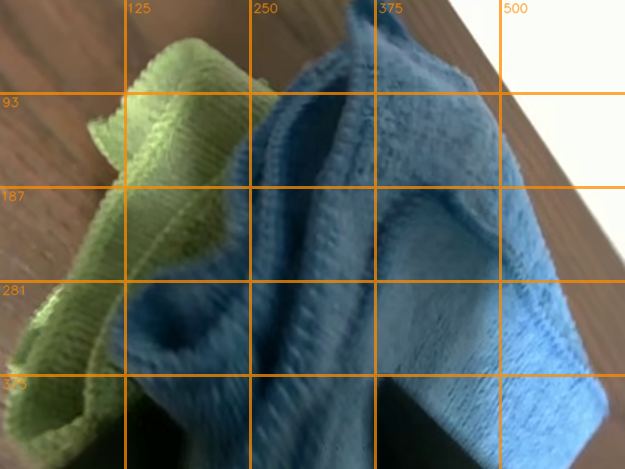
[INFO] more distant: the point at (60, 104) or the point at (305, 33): point at (305, 33)
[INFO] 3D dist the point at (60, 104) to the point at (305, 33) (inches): 3.5
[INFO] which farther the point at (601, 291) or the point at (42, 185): point at (601, 291)
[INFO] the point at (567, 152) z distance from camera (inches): 10.2
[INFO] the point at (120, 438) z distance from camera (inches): 2.5
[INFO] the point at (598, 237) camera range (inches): 10.9
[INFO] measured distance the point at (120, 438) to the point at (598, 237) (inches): 11.0
